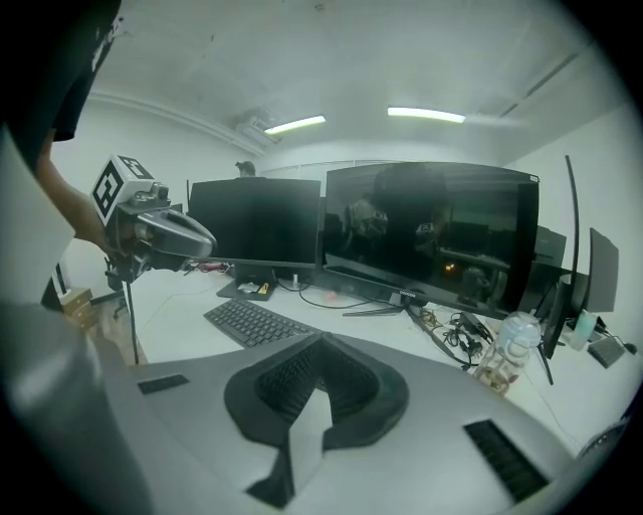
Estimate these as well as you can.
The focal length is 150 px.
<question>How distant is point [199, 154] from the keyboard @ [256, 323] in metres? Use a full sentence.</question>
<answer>From the keyboard @ [256, 323] to point [199, 154] it is 3.4 m.</answer>
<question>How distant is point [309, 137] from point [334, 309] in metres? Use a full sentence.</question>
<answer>From point [334, 309] to point [309, 137] it is 3.6 m.</answer>
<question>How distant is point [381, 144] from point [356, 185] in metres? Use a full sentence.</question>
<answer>From point [356, 185] to point [381, 144] it is 3.0 m.</answer>
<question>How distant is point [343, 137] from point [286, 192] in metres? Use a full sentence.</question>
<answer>From point [286, 192] to point [343, 137] it is 3.1 m.</answer>
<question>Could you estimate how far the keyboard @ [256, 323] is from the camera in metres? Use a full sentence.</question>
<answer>The estimated depth of the keyboard @ [256, 323] from the camera is 0.4 m.</answer>
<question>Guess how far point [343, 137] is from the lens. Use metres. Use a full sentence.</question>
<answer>Measured from the camera, point [343, 137] is 2.6 m away.</answer>
